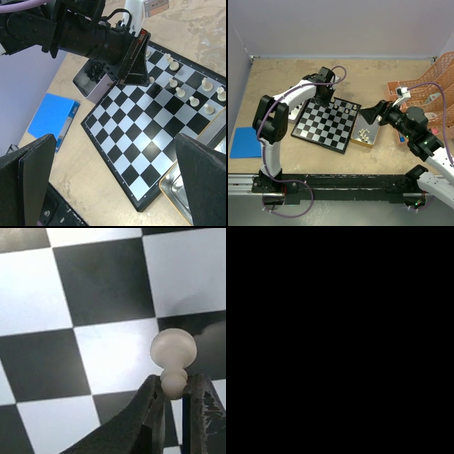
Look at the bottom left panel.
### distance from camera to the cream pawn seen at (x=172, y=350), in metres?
0.144 metres

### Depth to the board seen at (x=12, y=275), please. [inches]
6.4 inches

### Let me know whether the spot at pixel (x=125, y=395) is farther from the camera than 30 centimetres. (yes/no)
no

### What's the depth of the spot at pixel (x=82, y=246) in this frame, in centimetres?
15.3 centimetres

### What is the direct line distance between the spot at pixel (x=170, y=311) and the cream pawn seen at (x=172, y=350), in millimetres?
22 millimetres

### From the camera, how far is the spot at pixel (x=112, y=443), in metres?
0.089 metres

